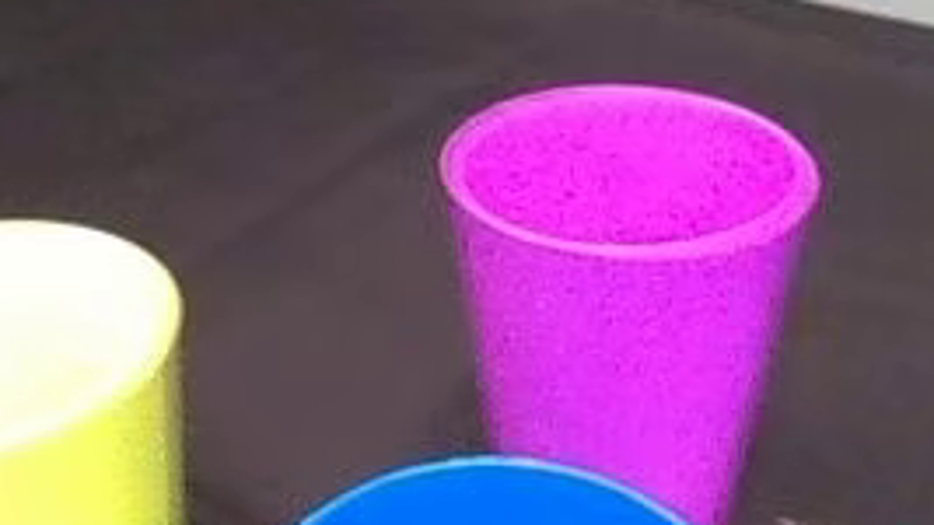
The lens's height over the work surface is 19.4 centimeters.
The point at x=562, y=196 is 5.9 centimeters above the work surface.
